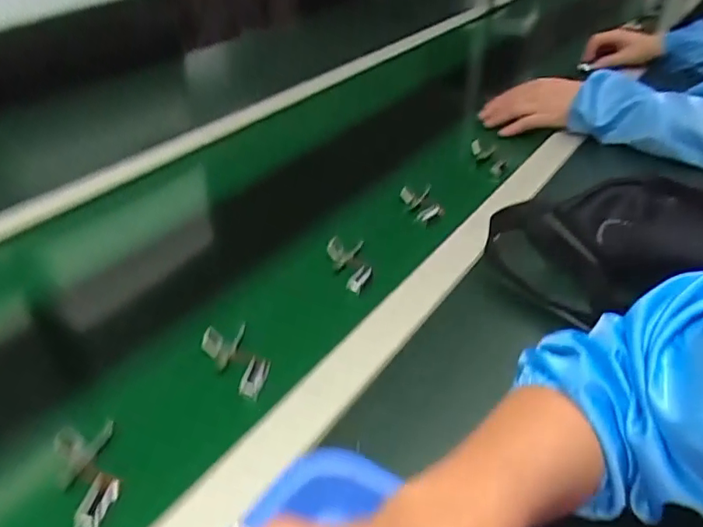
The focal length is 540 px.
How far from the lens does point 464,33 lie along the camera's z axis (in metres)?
1.415

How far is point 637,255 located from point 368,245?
0.497 metres

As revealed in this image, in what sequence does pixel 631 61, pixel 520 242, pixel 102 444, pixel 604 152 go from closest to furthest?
pixel 102 444, pixel 520 242, pixel 604 152, pixel 631 61

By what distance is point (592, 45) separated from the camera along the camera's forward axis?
103.5cm

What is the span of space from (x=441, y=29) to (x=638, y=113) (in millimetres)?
659

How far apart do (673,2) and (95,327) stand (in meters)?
1.616

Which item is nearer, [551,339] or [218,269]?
[551,339]

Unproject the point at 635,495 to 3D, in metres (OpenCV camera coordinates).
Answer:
(0.157, 0.128, 0.299)

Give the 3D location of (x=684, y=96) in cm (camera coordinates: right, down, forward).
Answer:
(42.4, -21.2, 69.0)

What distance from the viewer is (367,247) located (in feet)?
3.050

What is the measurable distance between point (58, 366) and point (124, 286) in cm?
26.9

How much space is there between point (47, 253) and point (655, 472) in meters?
1.133

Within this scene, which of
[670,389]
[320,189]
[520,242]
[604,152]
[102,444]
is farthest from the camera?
[320,189]

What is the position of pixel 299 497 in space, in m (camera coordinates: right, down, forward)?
(-0.030, 0.136, 0.315)

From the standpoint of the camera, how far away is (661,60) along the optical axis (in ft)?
3.314

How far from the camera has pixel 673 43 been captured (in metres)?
1.005

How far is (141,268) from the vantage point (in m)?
1.150

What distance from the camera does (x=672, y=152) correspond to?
0.688 metres

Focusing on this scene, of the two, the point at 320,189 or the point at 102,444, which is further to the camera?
the point at 320,189

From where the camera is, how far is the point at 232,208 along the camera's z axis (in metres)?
1.012

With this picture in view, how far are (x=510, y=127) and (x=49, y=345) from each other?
1071 mm

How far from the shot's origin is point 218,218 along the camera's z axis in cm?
104.2

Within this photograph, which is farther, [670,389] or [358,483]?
[358,483]
